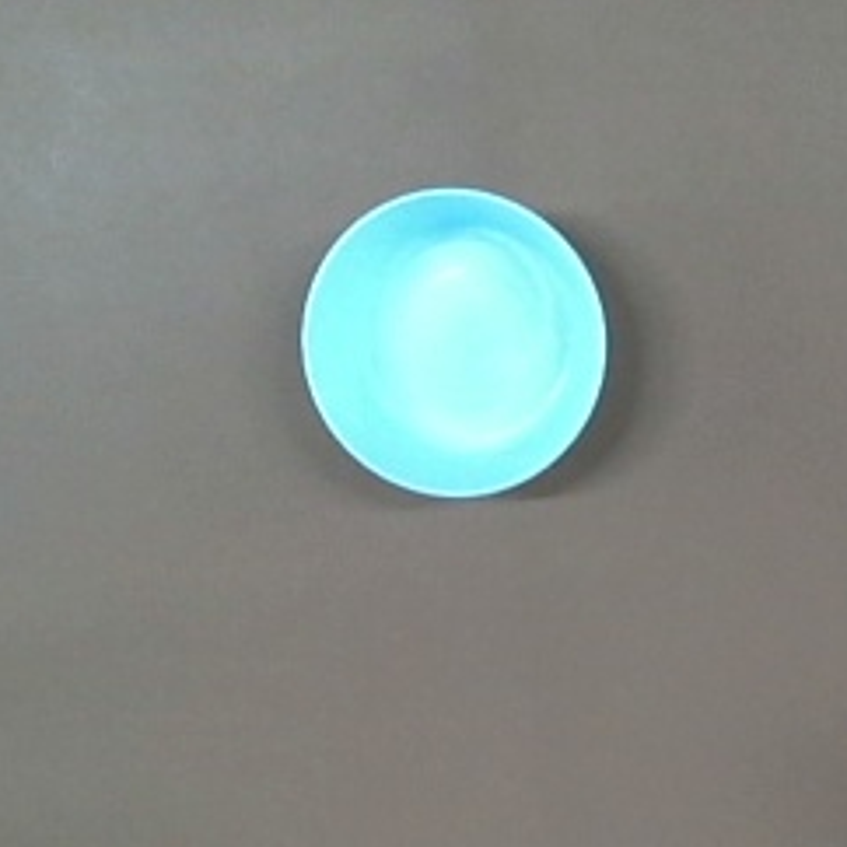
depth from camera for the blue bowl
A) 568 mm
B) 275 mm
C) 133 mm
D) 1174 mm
A
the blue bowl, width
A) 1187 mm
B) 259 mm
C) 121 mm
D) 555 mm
C
